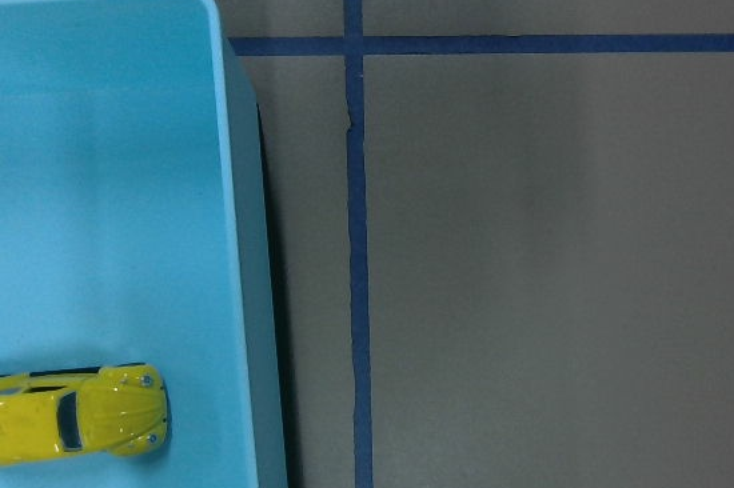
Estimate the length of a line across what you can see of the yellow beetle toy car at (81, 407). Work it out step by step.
Actual size: about 4.4 cm
Edges: (79, 371), (85, 453)
Size in the image = sqrt((85 - 79)^2 + (453 - 371)^2) = 82 px
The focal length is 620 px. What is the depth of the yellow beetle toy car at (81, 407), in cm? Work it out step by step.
Distance from the camera = focal length * actual size / size in the image = 620 * 4.4 / 82 = 33.3 cm
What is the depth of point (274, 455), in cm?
30.4
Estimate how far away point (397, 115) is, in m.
0.35
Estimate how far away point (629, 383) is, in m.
0.36
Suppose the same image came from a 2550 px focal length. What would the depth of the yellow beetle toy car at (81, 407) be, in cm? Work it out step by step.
Distance from the camera = focal length * actual size / size in the image = 2550 * 4.4 / 82 = 136.8 cm
